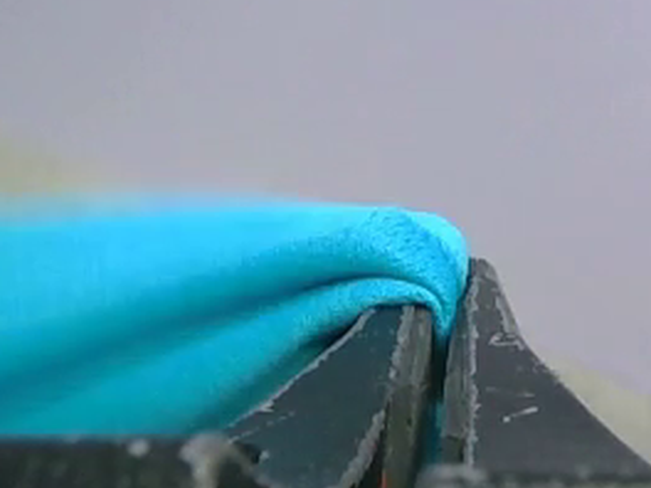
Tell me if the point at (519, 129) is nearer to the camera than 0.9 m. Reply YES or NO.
YES
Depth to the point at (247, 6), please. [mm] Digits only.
620
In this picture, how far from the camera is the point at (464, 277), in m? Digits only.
0.13
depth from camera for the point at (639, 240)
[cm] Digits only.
79
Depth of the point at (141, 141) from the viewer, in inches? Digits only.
28
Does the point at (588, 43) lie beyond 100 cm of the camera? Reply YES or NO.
NO
